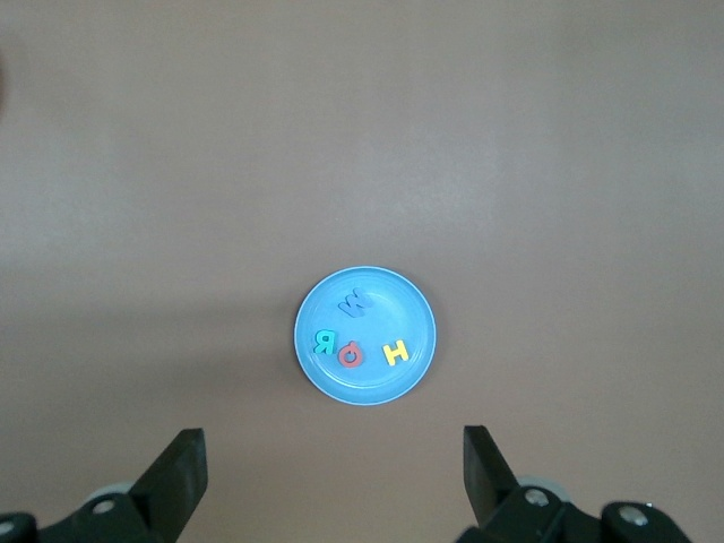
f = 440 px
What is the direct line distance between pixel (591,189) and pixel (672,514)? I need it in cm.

It's about 50.7 cm.

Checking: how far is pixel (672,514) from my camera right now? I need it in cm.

Maybe 65.9 cm.

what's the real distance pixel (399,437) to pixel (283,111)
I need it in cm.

Best guess: 49.5 cm.

